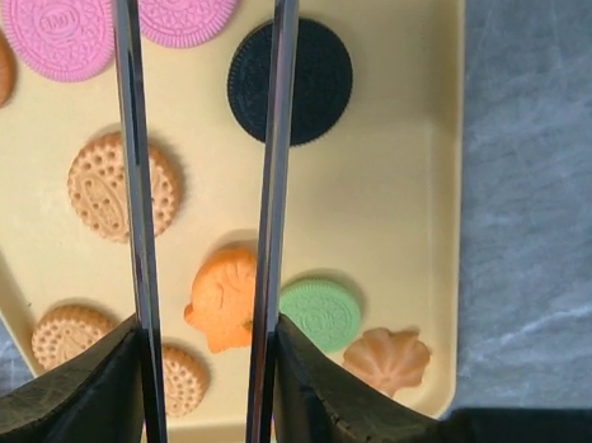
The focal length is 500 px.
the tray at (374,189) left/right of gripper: right
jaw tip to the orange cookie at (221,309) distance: 84 millimetres
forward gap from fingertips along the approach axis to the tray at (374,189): 77 millimetres
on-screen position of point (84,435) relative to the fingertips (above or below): below
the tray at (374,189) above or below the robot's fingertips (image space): above
